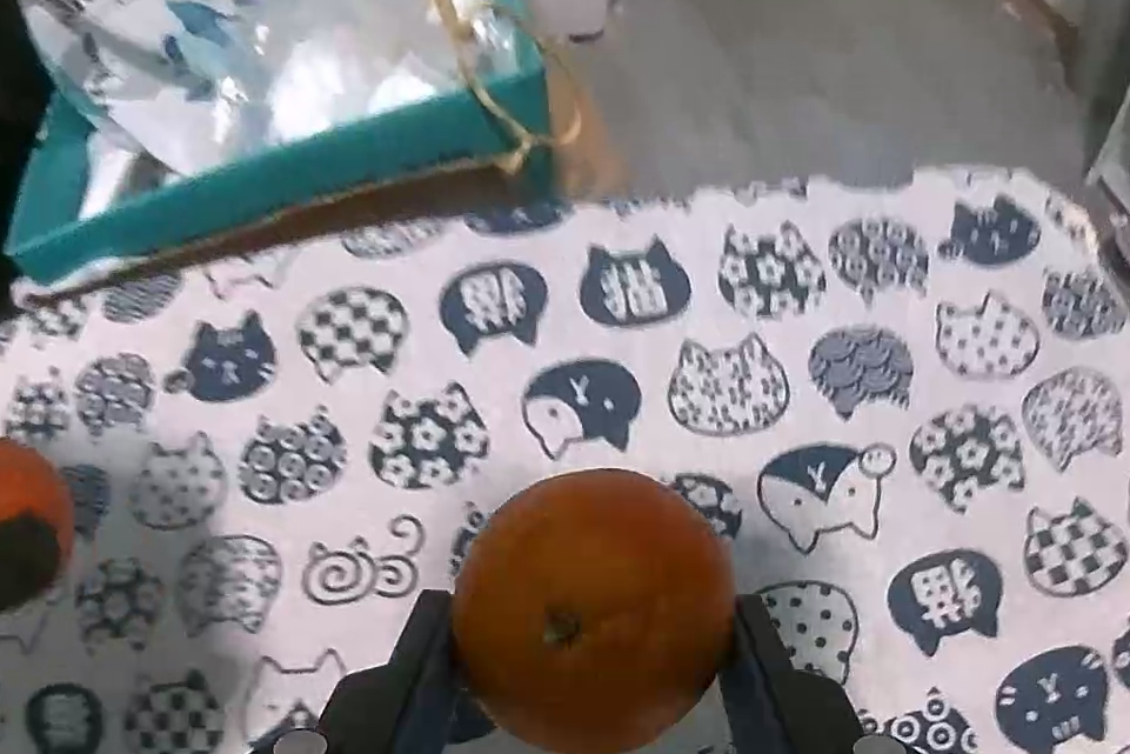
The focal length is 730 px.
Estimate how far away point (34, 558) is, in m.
0.13
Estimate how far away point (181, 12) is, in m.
0.35
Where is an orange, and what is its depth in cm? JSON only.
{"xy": [590, 619], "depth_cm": 10.0}
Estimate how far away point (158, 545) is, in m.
0.23
